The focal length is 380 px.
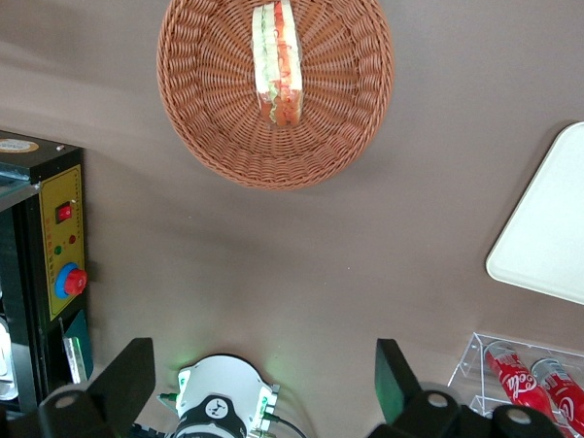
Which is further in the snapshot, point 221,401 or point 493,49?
point 221,401

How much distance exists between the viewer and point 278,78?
405 mm

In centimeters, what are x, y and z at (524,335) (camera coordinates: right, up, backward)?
(41.3, -20.8, -65.9)

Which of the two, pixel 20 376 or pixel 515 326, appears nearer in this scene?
pixel 20 376

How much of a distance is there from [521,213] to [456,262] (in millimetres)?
122

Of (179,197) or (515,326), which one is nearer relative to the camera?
(179,197)

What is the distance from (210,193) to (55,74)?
0.272 meters

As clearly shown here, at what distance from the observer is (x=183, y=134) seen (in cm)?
50.7

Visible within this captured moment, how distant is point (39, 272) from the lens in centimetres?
53.1

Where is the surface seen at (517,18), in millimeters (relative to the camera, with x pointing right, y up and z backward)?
(283, 251, -470)

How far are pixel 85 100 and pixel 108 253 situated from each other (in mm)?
255

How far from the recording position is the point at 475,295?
63.4cm

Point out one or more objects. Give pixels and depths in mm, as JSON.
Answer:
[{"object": "black control box", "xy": [54, 247], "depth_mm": 550}, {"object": "sandwich", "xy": [279, 58], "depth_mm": 413}, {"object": "basket", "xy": [225, 132], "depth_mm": 543}, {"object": "tray", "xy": [566, 228], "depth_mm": 572}]

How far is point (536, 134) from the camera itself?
52.3cm

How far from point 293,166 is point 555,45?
36.9cm

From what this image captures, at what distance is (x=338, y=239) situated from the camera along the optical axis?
2.001ft

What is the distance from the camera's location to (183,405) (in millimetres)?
652

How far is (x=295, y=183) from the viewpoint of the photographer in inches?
20.42
